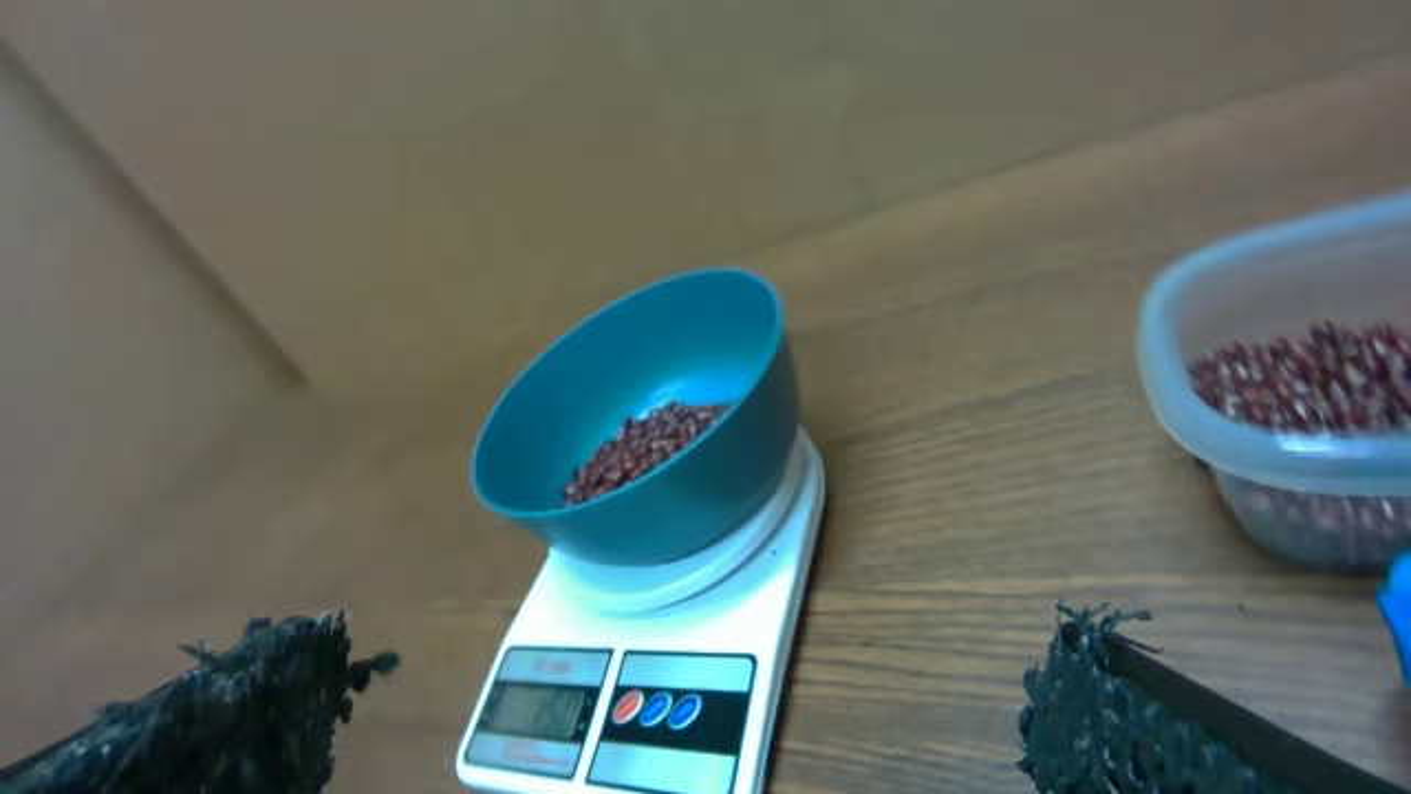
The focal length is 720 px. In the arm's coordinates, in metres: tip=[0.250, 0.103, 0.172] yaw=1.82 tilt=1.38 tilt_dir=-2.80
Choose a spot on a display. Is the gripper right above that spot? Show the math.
Display: pixel (536, 709)
Going straight down, the gripper lands: below the image
Error right in the image ≈ -0.165 m
Error up in the image ≈ 0.119 m
Image right, in the arm's axes = (cos(yaw), sin(yaw)) = (cos(1.82), sin(1.82)) = (-0.247, 0.969)
Image up, in the arm's axes = (-sin(yaw), cos(yaw)) = (-0.969, -0.247)
Move = error right × image right + error up × image up = -0.165 × (-0.247, 0.969) + 0.119 × (-0.969, -0.247) = (-0.075, -0.189) m
Goal = tip + move = (0.250, 0.103) + (-0.075, -0.189) = (0.175, -0.086) m
Distance to move = √((-0.075)² + (-0.189)²) = 0.203 m
Lined up (within 0.02 m)? 0.203 ≥ 0.02, so no
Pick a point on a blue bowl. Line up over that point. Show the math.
Blue bowl: pixel (684, 342)
Going straight down, the gripper lands: below the image
Error right in the image ≈ -0.068 m
Error up in the image ≈ 0.290 m
Image right, in the arm's axes = (cos(yaw), sin(yaw)) = (cos(1.82), sin(1.82)) = (-0.247, 0.969)
Image up, in the arm's axes = (-sin(yaw), cos(yaw)) = (-0.969, -0.247)
Move = error right × image right + error up × image up = -0.068 × (-0.247, 0.969) + 0.290 × (-0.969, -0.247) = (-0.264, -0.138) m
Goal = tip + move = (0.250, 0.103) + (-0.264, -0.138) = (-0.014, -0.035) m
Distance to move = √((-0.264)² + (-0.138)²) = 0.298 m
Lined up to begin with (within 0.02 m)? 0.298 ≥ 0.02, so no
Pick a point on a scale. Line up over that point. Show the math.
Scale: pixel (629, 695)
Going straight down, the gripper lands: below the image
Error right in the image ≈ -0.115 m
Error up in the image ≈ 0.113 m
Image right, in the arm's axes = (cos(yaw), sin(yaw)) = (cos(1.82), sin(1.82)) = (-0.247, 0.969)
Image up, in the arm's axes = (-sin(yaw), cos(yaw)) = (-0.969, -0.247)
Move = error right × image right + error up × image up = -0.115 × (-0.247, 0.969) + 0.113 × (-0.969, -0.247) = (-0.081, -0.139) m
Goal = tip + move = (0.250, 0.103) + (-0.081, -0.139) = (0.169, -0.036) m
Distance to move = √((-0.081)² + (-0.139)²) = 0.161 m
Lined up to begin with (within 0.02 m)? 0.161 ≥ 0.02, so no
